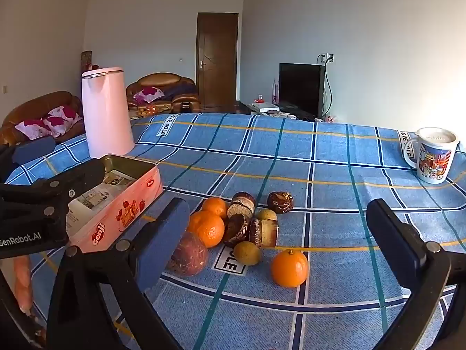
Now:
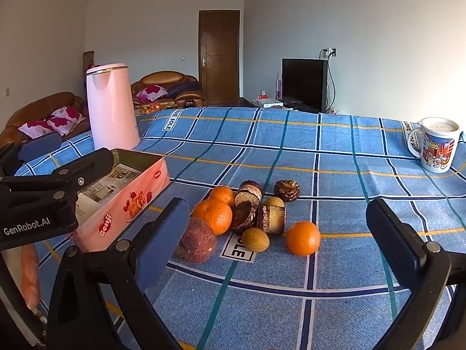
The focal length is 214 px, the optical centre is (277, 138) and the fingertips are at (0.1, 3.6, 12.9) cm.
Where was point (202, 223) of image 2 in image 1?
[194, 237]
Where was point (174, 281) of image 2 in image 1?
[167, 292]
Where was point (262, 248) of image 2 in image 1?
[254, 262]
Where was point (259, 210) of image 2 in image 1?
[252, 223]
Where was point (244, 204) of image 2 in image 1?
[237, 216]
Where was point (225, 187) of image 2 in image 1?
[218, 198]
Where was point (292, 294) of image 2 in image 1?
[283, 308]
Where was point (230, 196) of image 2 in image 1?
[223, 208]
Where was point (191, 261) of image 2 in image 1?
[183, 274]
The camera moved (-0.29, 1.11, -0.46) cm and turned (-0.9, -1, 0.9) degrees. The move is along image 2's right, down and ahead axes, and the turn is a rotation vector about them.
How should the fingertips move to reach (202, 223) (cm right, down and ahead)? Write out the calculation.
In image 1: (194, 237)
Lens distortion: too large to triangulate
Depth by eye ≈ 18.7 cm
Right of the camera ≈ -7.2 cm
Down from the camera ≈ 8.3 cm
Offset = (right, down, depth) - fingertips = (-7.2, 8.3, 18.7) - (0.1, 3.6, 12.9) = (-7.3, 4.7, 5.8) cm
Is that point where the fingertips would close? no
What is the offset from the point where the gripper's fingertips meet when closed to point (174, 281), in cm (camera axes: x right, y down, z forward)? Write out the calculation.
In image 1: (167, 292)
Lens distortion: too large to triangulate
Depth by eye ≈ 15.6 cm
Right of the camera ≈ -10.0 cm
Down from the camera ≈ 13.9 cm
Offset = (right, down, depth) - fingertips = (-10.0, 13.9, 15.6) - (0.1, 3.6, 12.9) = (-10.1, 10.3, 2.7) cm
Is that point where the fingertips would close? no
